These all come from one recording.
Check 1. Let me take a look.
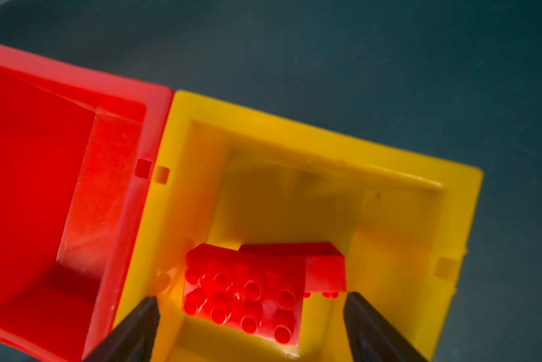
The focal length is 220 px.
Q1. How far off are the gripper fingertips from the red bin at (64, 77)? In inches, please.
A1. 5.0 in.

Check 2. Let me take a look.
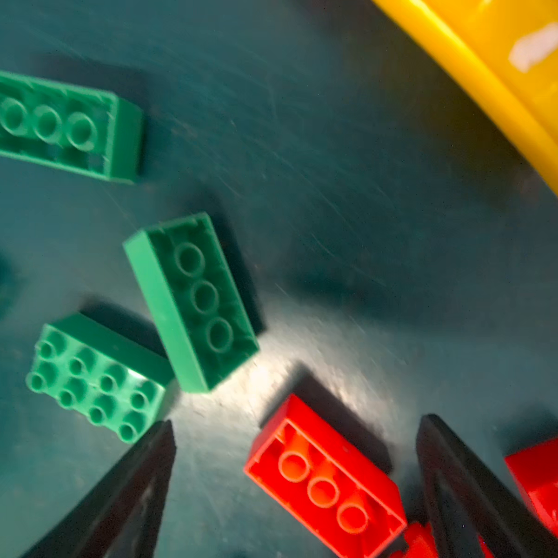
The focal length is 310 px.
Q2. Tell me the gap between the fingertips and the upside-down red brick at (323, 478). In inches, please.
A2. 2.2 in.

